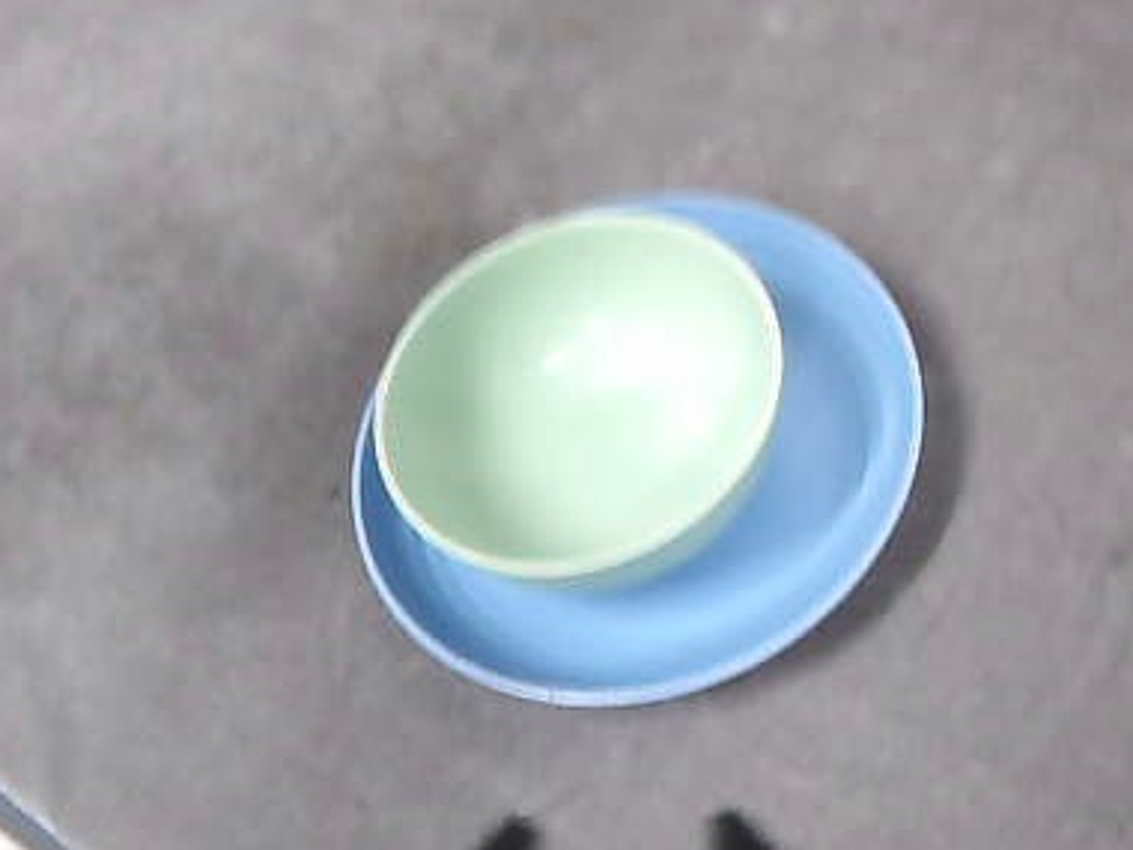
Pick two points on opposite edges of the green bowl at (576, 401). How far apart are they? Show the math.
Physical size ≈ 13.5 cm
Edges: (377, 396), (779, 396)
Size in the image = 779 - 377 = 402 px
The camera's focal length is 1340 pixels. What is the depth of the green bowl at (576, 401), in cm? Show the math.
Distance from the camera = focal length × physical size / size in the image = 1340 × 13.5 / 402 = 45.0 cm
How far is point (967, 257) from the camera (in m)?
0.482
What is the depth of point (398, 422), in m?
0.450
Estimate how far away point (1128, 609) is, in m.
0.408
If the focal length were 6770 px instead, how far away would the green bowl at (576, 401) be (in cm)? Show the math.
Distance from the camera = focal length × physical size / size in the image = 6770 × 13.5 / 402 = 227.4 cm
